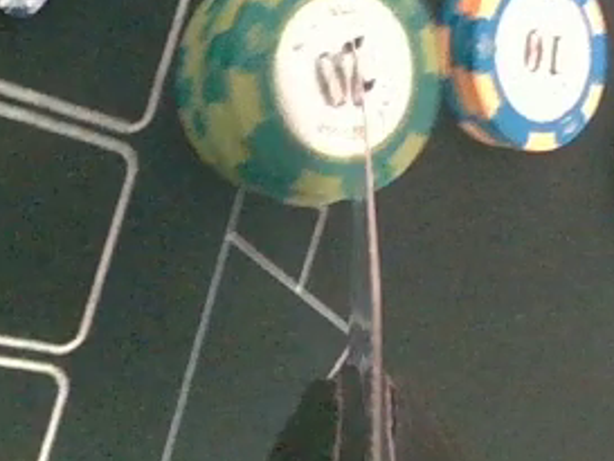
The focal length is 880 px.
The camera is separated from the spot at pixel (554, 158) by 19.6 centimetres.
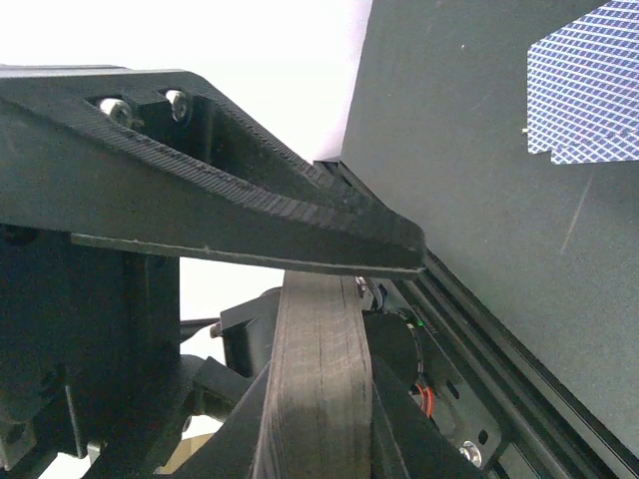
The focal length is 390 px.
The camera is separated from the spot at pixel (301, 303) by 9.6 centimetres.
